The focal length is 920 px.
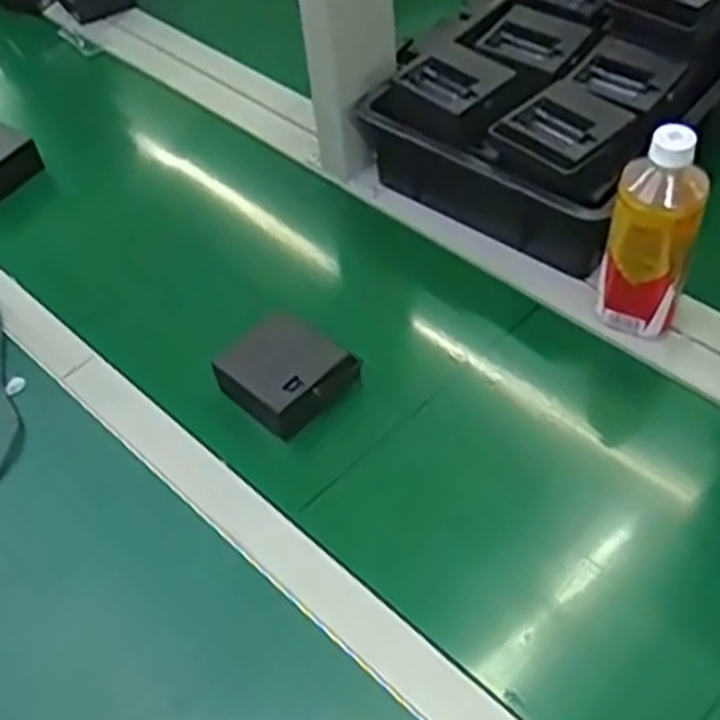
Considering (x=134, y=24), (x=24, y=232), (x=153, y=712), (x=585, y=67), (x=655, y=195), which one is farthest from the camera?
(x=134, y=24)

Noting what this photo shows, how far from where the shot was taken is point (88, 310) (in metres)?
1.041

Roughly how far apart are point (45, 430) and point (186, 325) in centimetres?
38.9

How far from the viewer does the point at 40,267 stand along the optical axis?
99.6 centimetres

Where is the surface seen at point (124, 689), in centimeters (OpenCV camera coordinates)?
(-16.0, 22.3, 62.5)

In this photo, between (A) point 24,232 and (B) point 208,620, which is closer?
(B) point 208,620

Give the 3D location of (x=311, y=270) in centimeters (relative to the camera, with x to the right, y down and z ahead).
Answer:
(-6.1, -11.3, 115.3)

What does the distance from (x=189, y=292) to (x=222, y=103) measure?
0.823 feet

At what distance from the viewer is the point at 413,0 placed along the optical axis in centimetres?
127.6

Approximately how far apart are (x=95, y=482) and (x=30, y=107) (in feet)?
2.959

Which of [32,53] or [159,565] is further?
[32,53]

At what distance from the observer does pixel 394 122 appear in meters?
0.856

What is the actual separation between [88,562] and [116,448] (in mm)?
91

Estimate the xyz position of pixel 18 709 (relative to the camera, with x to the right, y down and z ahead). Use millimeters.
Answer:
(-226, 231, 609)

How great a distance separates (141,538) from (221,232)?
19.95 inches

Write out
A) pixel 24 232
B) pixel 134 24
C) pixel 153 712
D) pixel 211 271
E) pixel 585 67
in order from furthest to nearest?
pixel 134 24
pixel 211 271
pixel 24 232
pixel 585 67
pixel 153 712

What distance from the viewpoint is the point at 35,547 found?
68.4cm

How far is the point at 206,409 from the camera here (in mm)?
1162

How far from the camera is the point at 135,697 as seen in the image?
62.2cm

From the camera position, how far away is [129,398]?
795 millimetres

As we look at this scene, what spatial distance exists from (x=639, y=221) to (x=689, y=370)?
0.458 feet

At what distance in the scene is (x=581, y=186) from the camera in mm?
789

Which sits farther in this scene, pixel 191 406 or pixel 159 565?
pixel 191 406
